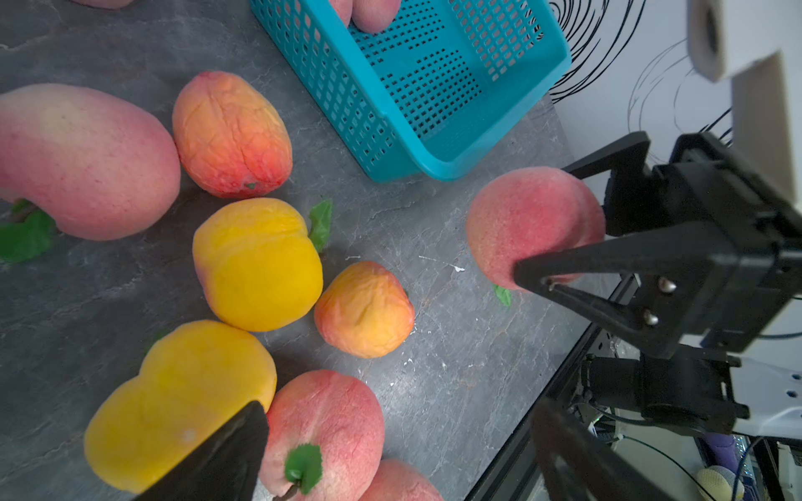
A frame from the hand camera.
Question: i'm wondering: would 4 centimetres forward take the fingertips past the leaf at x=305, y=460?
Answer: yes

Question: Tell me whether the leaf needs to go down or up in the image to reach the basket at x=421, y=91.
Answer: up

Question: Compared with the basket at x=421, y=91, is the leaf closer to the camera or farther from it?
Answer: closer

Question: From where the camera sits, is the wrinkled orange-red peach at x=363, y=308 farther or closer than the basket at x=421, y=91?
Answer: closer

